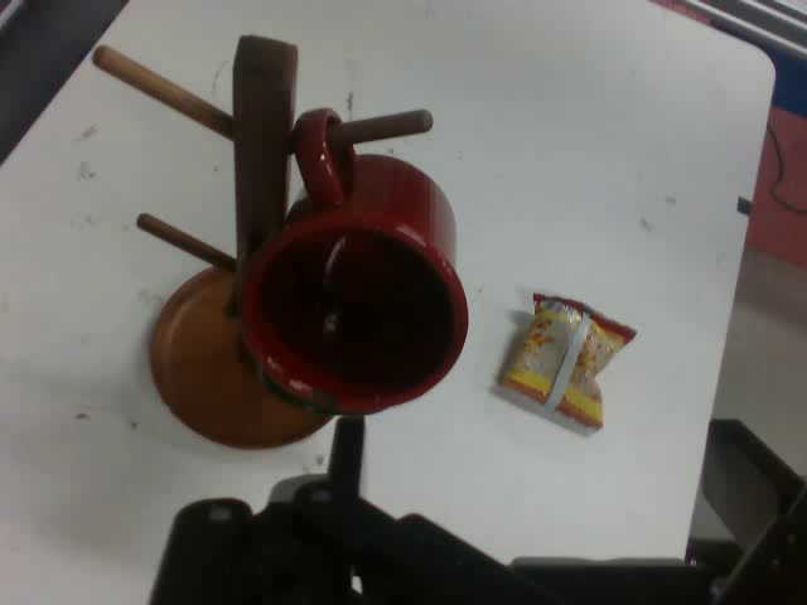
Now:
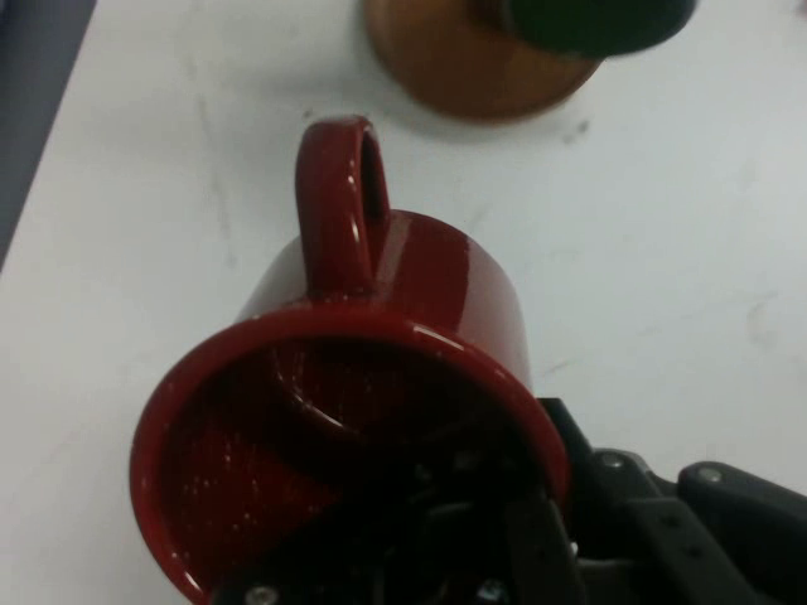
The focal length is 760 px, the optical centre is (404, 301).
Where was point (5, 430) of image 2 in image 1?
out of view
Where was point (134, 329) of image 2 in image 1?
out of view
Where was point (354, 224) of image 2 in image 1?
moved
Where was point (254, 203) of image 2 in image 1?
[9, 493]
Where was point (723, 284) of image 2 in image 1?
out of view
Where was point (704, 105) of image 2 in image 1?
[415, 455]
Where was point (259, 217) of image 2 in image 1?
[10, 507]
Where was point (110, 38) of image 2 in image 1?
out of view
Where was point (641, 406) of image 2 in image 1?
out of view
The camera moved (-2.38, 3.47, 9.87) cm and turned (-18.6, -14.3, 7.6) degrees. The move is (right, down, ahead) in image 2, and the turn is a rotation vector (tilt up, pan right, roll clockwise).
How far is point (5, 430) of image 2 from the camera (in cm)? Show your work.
Match in image 1: out of view, so can't triangulate
Estimated depth ≈ 45.8 cm
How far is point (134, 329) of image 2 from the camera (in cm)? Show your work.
Match in image 1: out of view, so can't triangulate
Estimated depth ≈ 45.7 cm
